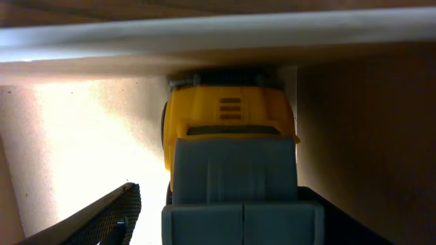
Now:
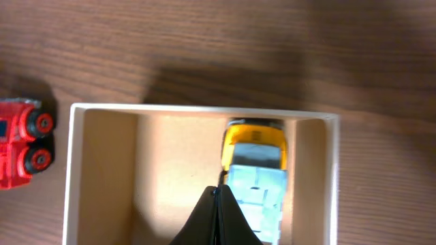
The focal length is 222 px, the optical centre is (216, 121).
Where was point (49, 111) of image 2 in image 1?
out of view
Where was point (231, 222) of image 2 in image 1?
on the gripper
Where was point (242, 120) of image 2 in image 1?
[197, 78]
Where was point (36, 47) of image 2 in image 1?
out of view
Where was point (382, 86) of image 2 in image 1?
out of view
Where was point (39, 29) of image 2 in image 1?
out of view
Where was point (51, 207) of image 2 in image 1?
out of view
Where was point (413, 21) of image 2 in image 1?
out of view
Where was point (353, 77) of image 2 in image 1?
out of view
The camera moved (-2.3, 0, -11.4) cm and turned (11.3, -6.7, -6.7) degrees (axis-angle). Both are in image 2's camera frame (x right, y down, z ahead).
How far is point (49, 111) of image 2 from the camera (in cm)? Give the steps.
Same point in image 1: out of view, so can't triangulate
Estimated depth ≈ 27.6 cm
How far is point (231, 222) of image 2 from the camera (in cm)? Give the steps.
Same point in image 1: it moves with the camera, so can't triangulate
Estimated depth ≈ 6.5 cm
